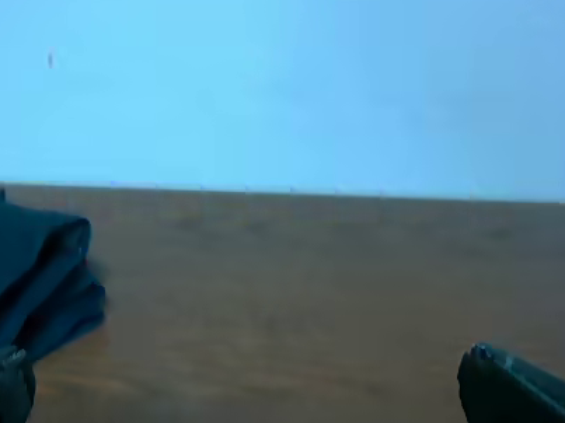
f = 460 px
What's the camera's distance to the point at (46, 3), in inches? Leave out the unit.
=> 19.8
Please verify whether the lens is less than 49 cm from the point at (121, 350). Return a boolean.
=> true
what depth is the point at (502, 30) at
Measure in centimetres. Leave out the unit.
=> 58.3
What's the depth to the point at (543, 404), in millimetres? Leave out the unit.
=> 74
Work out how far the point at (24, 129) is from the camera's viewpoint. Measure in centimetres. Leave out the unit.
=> 56.3
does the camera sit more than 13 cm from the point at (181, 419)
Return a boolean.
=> true
